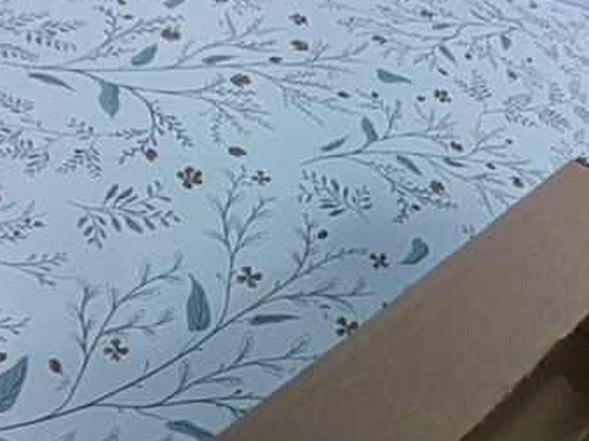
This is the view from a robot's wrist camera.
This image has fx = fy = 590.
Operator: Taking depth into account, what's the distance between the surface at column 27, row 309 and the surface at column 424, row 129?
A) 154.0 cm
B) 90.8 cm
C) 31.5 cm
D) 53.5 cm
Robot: C) 31.5 cm
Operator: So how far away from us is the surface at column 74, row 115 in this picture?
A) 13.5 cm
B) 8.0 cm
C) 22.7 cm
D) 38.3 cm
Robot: D) 38.3 cm
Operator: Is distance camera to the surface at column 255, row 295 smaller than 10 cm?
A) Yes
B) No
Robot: B) No
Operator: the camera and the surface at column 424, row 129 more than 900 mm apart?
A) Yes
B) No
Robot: B) No
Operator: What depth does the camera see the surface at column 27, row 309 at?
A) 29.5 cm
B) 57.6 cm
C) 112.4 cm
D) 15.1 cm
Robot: A) 29.5 cm
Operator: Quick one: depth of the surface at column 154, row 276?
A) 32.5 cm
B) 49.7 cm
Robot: A) 32.5 cm
